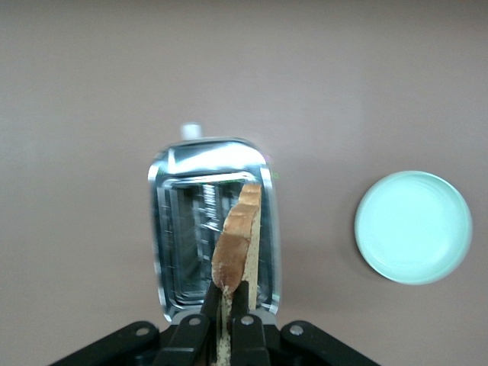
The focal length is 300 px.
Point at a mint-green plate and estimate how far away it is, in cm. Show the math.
Position in the image: (414, 228)
Endpoints: (355, 227), (471, 227)
Apparent span = 471 − 355 = 116 px
Actual span ≈ 20.1 cm
Distance = focal length × actual span ÷ apparent span = 300 × 20.1 ÷ 116 = 52.0 cm
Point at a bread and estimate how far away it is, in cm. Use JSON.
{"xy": [236, 253], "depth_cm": 15.9}
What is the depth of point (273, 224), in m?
0.37
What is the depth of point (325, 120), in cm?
53.7
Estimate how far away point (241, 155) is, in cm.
36.0
